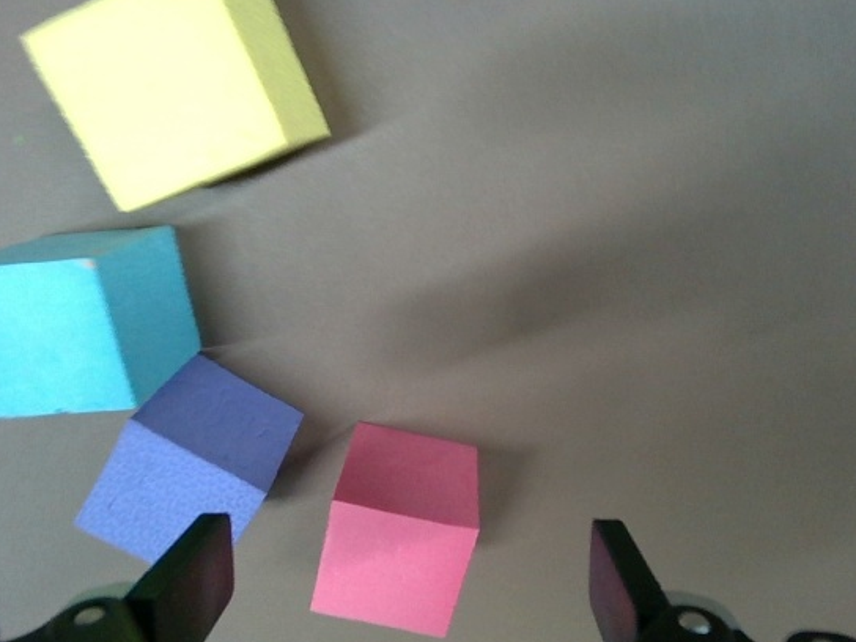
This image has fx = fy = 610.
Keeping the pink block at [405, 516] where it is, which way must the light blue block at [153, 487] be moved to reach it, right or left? Right
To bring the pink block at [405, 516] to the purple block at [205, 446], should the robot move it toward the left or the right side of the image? Left
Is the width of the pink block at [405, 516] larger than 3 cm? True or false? True
